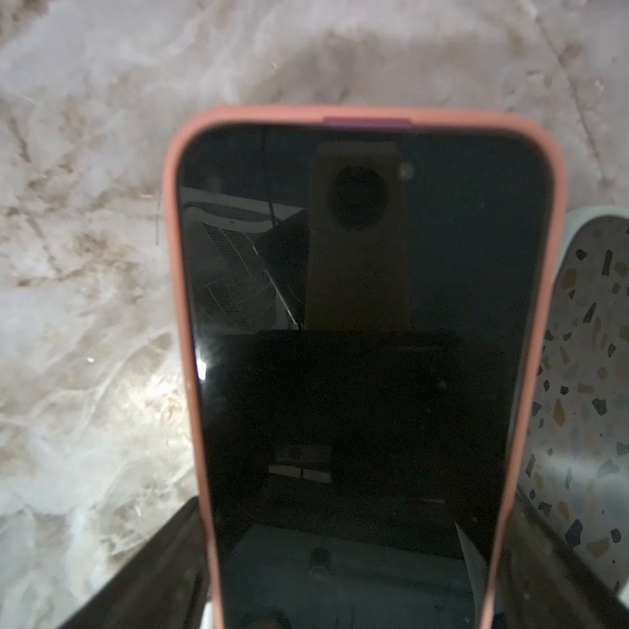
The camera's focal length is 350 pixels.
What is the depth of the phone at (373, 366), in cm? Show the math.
Real span: about 7.6 cm
Opposite edges: (184, 368), (536, 365)
Apparent span = sqrt((536 - 184)^2 + (368 - 365)^2) = 352 px
Distance = focal length * real span / apparent span = 350 * 7.6 / 352 = 7.6 cm
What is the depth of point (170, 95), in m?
0.096
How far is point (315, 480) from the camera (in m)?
0.084
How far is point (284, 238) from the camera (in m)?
0.072
